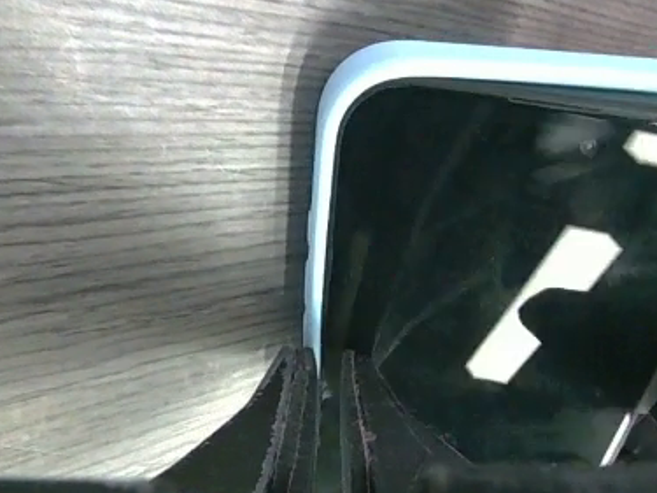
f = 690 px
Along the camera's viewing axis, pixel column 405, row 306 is 0.14 meters out.
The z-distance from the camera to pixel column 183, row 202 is 0.12 meters.
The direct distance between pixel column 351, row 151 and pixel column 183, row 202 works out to 0.03 meters.
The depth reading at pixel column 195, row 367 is 0.14 meters.
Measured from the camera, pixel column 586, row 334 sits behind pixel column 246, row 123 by 0.03 meters.
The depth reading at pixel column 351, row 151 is 0.12 meters.
